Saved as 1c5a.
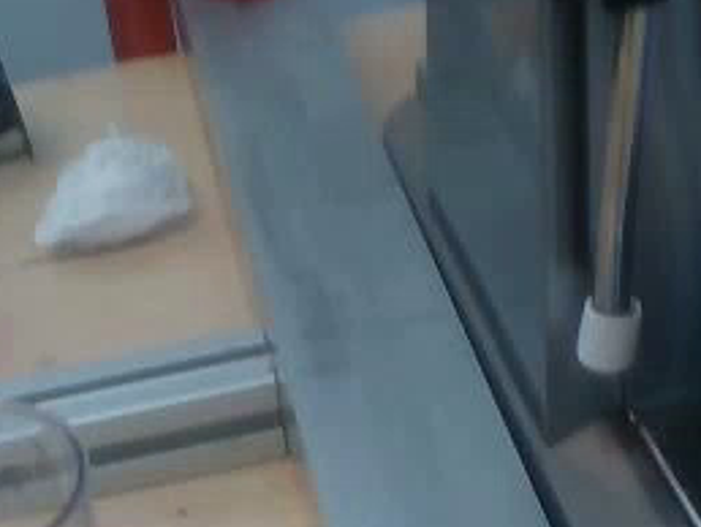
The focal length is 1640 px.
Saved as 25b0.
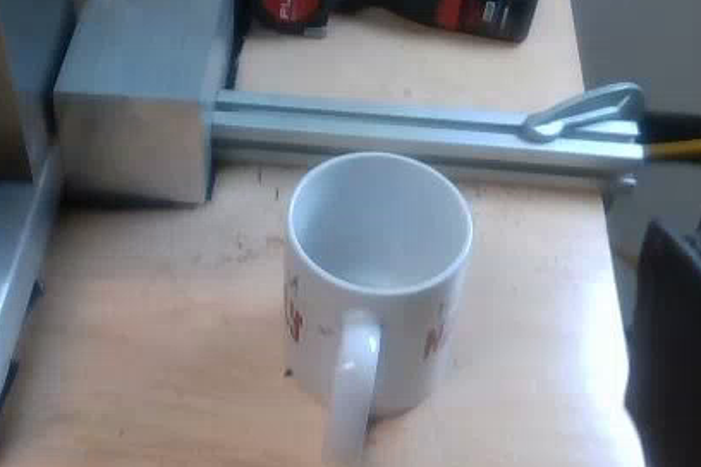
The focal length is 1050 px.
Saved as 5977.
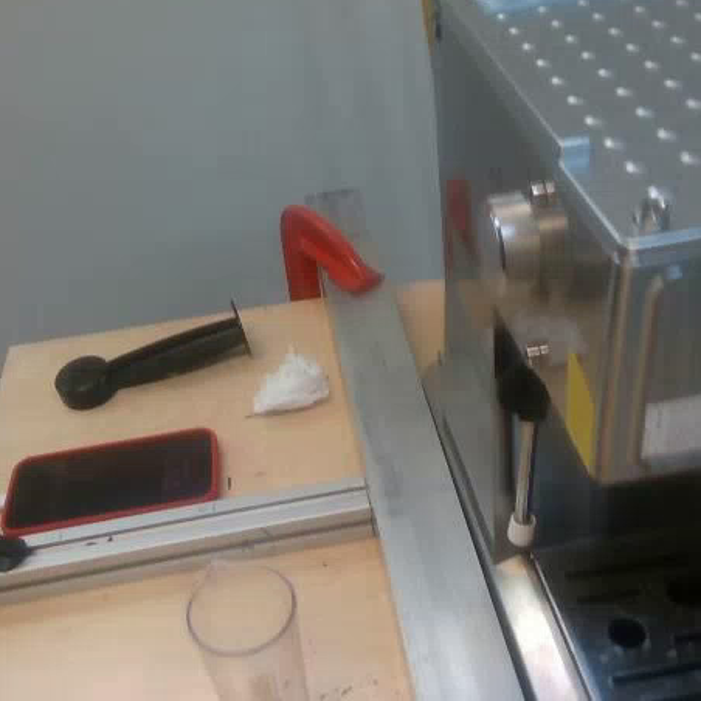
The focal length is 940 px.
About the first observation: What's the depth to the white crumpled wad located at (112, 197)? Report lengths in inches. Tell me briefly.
From the lens, the white crumpled wad located at (112, 197) is about 23.4 inches away.
